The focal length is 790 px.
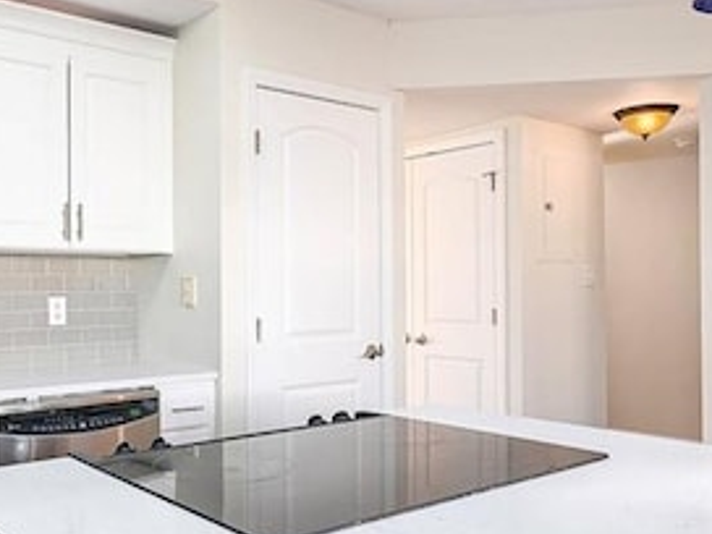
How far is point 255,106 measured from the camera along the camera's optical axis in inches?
125

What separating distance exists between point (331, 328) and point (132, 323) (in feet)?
2.88

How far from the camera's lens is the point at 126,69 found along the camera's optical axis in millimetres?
3103

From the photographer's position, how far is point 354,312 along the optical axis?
3.59 metres

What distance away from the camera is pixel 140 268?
3.43 metres

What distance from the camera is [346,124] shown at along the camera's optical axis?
3.57 metres

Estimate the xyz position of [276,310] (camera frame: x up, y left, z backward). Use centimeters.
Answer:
(-18, 34, -328)

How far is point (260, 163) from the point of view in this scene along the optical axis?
10.5 ft

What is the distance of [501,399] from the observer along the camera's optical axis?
4.60 metres

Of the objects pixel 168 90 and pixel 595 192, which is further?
pixel 595 192

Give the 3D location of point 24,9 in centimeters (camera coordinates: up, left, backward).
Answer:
(94, 122, -276)

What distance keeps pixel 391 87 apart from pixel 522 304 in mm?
1533

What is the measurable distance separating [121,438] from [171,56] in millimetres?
1607

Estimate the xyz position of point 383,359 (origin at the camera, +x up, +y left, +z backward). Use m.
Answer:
(-0.42, -0.11, -3.69)

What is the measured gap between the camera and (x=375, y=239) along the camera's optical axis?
12.1 feet

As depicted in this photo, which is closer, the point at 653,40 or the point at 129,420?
the point at 129,420

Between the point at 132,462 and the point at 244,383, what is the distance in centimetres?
163

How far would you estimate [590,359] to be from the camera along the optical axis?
513cm

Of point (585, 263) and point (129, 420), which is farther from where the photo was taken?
point (585, 263)

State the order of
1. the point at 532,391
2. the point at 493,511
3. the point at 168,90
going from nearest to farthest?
the point at 493,511, the point at 168,90, the point at 532,391

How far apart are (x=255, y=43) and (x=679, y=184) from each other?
409cm

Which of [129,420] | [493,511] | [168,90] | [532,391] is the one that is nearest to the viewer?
[493,511]

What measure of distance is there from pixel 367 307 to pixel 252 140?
3.18 ft
